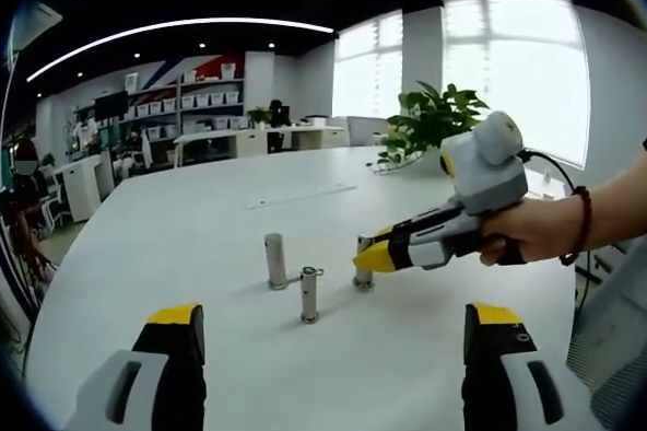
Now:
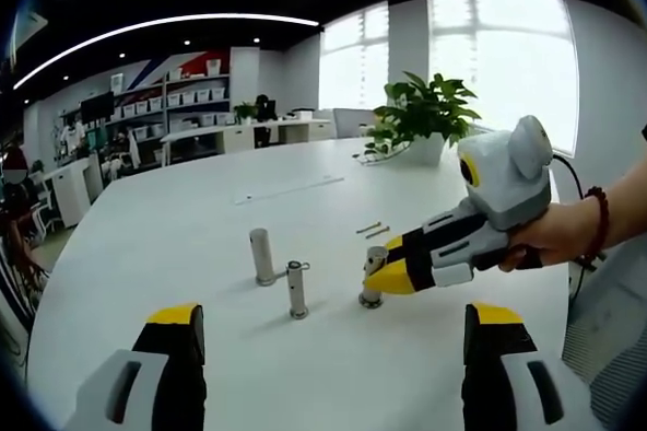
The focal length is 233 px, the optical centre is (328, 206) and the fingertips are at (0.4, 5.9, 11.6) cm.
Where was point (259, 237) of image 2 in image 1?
[274, 242]
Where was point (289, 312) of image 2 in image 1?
[300, 316]
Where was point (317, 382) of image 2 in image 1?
[324, 384]
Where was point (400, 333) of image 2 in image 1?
[406, 336]
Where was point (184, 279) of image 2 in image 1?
[193, 281]
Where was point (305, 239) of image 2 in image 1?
[317, 244]
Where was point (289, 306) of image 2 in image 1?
[300, 311]
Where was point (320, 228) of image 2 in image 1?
[333, 234]
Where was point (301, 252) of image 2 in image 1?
[313, 257]
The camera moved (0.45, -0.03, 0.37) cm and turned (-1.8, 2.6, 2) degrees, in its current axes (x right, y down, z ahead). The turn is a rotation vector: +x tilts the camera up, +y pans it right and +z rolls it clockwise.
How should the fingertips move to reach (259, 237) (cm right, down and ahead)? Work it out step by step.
Same point in image 1: (274, 242)
Lens distortion: small
Corrected for the turn = (274, 242) rotated by (1.8, -2.6, -2) degrees = (264, 237)
Parallax in x = 264 − 259 = 5 px, too small to triangulate
Estimated depth ≈ 22.7 cm
Right of the camera ≈ -7.0 cm
Down from the camera ≈ 3.2 cm
From the fingertips = (right, down, depth) − fingertips = (-7.0, 3.2, 22.7) − (0.4, 5.9, 11.6) = (-7.4, -2.7, 11.1) cm
Between the fingers? no
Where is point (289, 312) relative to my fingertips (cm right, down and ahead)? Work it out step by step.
Same point in image 1: (300, 316)
Lens distortion: small
Corrected for the turn = (300, 316) rotated by (1.8, -2.6, -2) degrees = (293, 309)
Parallax in x = 293 − 289 = 4 px, too small to triangulate
Estimated depth ≈ 21.6 cm
Right of the camera ≈ -4.0 cm
Down from the camera ≈ 10.7 cm
From the fingertips = (right, down, depth) − fingertips = (-4.0, 10.7, 21.6) − (0.4, 5.9, 11.6) = (-4.4, 4.8, 10.0) cm
Between the fingers? no
